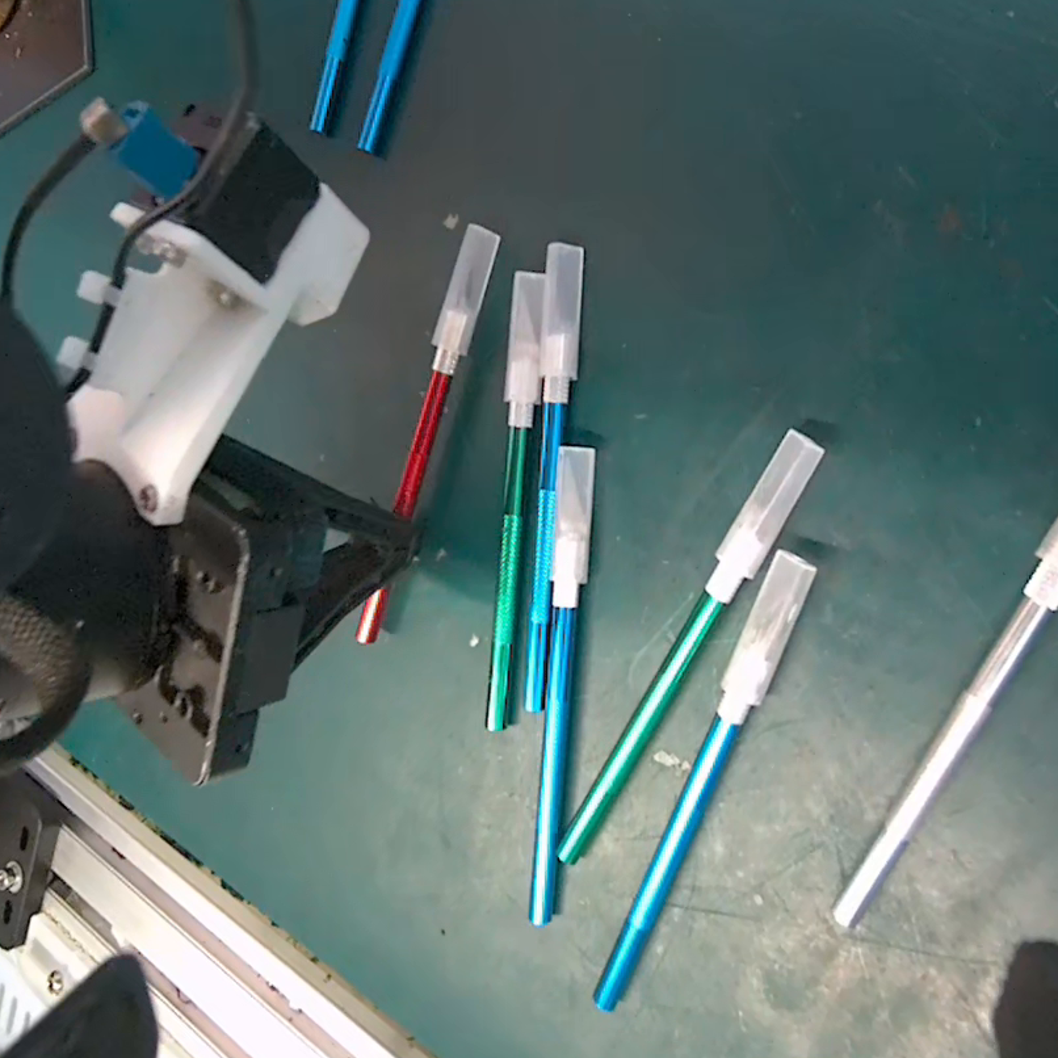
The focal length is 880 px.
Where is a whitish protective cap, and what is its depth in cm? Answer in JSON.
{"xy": [755, 530], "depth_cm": 25.0}
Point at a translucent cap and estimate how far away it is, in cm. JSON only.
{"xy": [474, 261], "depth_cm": 30.9}
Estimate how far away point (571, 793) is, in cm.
28.3
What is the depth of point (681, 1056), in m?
0.262
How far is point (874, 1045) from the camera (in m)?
0.236
